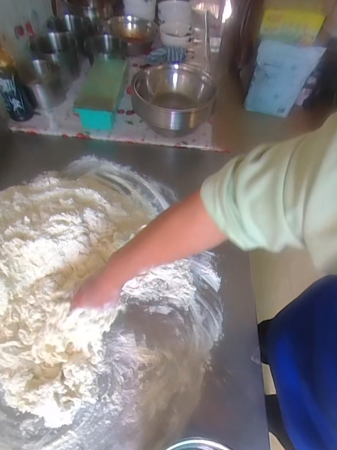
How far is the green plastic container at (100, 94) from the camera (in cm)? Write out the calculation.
Opposite edges: (111, 58), (89, 131)
Physical size ≈ 24.3 cm
Size in the image = sqrt((111 - 89)^2 + (131 - 58)^2) = 76 px
Focal length ≈ 270 px
Distance from the camera = focal length * physical size / size in the image = 270 * 24.3 / 76 = 86.3 cm
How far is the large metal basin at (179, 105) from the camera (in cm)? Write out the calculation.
Opposite edges: (131, 99), (216, 99)
Physical size ≈ 25.6 cm
Size in the image = 216 - 131 = 85 px
Distance from the camera = focal length * physical size / size in the image = 270 * 25.6 / 85 = 81.3 cm
